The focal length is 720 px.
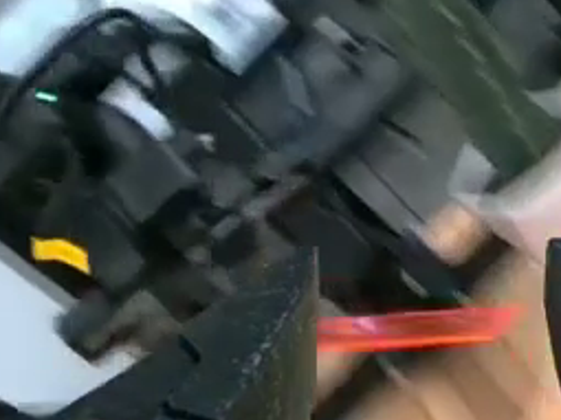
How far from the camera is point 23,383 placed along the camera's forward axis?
12.517 feet

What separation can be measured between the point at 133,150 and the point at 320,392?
1.600 feet

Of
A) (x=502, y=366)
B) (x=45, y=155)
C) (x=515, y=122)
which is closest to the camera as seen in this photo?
(x=45, y=155)

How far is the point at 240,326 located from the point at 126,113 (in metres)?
0.42

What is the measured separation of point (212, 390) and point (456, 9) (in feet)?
1.71

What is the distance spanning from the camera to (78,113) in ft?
1.47

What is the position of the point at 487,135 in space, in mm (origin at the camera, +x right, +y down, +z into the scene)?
(176, -63, 587)

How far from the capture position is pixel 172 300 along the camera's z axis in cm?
45.2

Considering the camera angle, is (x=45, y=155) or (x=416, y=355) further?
(x=416, y=355)

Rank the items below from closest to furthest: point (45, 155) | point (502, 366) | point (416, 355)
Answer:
point (45, 155)
point (502, 366)
point (416, 355)

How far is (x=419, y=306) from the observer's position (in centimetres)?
76.9

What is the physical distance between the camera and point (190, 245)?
1.493 ft

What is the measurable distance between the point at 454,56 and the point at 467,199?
142mm

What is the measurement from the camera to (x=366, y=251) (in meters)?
0.73

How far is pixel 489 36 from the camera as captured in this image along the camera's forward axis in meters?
0.56

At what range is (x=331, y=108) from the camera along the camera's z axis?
114.5 cm

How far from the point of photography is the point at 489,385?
0.66 meters

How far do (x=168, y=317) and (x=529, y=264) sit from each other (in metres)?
0.44

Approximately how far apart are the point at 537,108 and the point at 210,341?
57.8 centimetres

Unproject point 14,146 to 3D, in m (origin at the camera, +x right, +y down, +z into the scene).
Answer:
(-0.152, -0.038, 0.431)

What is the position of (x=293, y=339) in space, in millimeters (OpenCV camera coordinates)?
(2, 15, 85)

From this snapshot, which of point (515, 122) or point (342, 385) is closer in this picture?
point (515, 122)

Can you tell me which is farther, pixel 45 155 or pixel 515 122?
pixel 515 122
